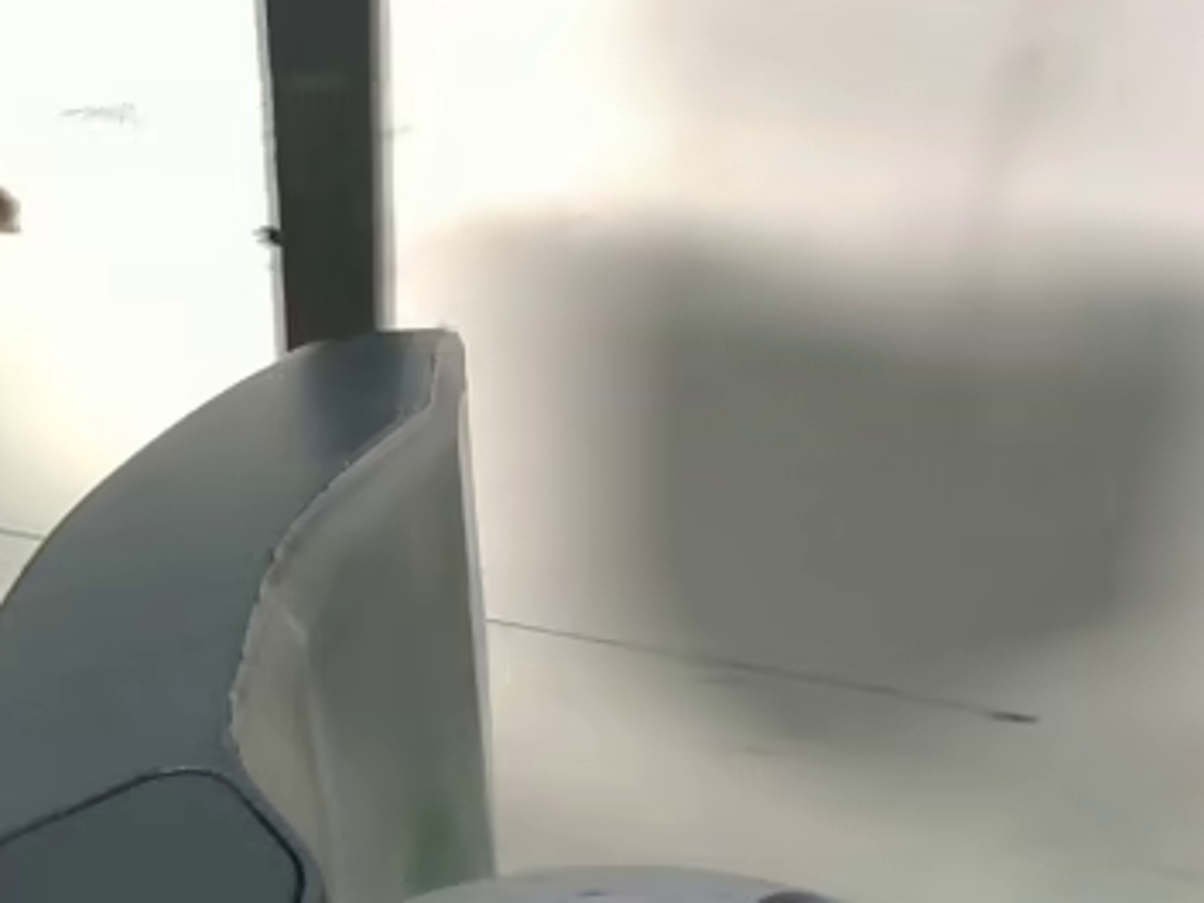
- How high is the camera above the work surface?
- 19.7 cm
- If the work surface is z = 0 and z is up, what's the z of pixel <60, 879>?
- 15.6 cm
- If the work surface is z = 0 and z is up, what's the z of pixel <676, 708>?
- 0.0 cm
